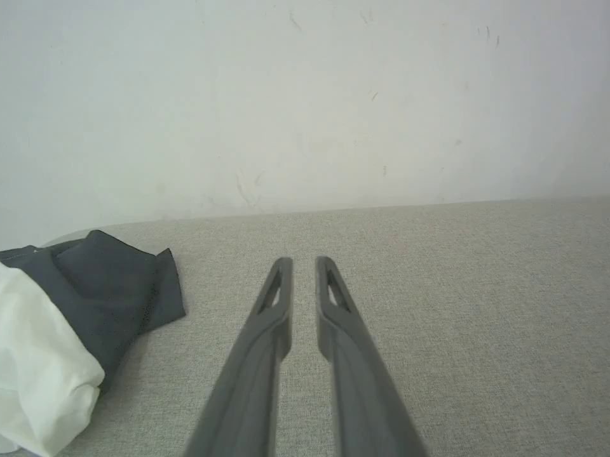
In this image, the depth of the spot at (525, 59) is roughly 45.6 centimeters.
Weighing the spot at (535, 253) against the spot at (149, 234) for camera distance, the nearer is the spot at (535, 253).
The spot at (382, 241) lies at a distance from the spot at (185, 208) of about 40.8 centimeters.
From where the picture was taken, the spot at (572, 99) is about 49.0 centimeters away.
